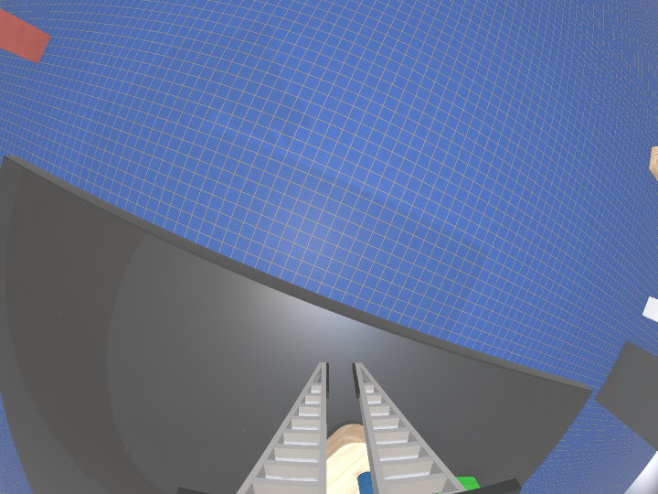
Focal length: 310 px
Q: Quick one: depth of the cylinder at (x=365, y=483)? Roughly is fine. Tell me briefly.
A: It's 27 cm away.
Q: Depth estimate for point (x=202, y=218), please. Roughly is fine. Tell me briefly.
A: The camera is 89 cm from point (x=202, y=218).
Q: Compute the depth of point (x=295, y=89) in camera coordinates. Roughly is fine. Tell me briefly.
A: 85 cm or so.
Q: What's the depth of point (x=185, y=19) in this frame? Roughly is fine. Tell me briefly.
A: The camera is 78 cm from point (x=185, y=19).
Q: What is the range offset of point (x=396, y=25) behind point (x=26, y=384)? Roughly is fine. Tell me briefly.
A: I'd say 58 cm.
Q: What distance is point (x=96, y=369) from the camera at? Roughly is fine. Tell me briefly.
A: Roughly 25 cm.
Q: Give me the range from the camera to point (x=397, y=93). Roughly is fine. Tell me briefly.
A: Roughly 87 cm from the viewpoint.
